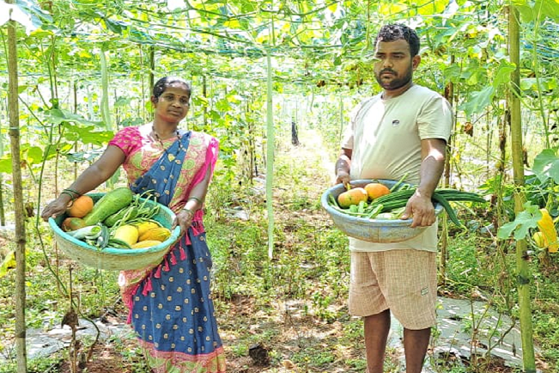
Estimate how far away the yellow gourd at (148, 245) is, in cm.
250.2
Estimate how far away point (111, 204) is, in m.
2.631
